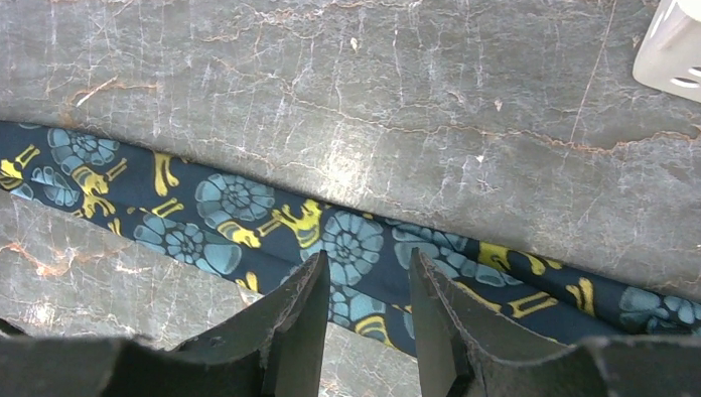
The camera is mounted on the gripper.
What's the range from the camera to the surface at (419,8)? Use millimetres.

Approximately 197 mm.

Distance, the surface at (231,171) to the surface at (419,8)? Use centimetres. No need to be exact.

It comes to 12 cm.

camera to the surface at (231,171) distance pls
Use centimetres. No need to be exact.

It's roughly 23 cm from the lens.

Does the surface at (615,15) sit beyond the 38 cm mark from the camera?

no

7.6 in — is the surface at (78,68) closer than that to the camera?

no

